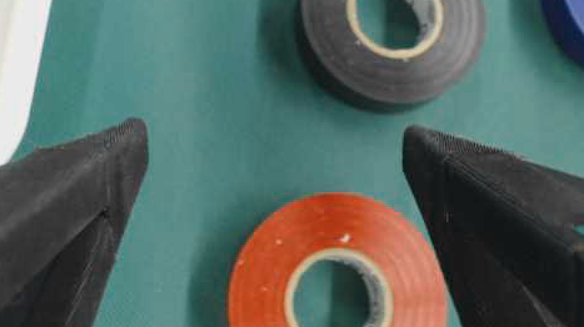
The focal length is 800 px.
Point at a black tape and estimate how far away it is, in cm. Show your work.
Pixel: (364, 75)
Edge pixels: (302, 16), (484, 16)
Span in the image = 484 - 302 = 182 px
Actual span ≈ 6.9 cm
Depth = focal length × actual span / span in the image = 800 × 6.9 / 182 = 30.3 cm
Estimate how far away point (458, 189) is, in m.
0.137
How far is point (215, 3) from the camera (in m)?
0.300
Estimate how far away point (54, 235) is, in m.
0.118
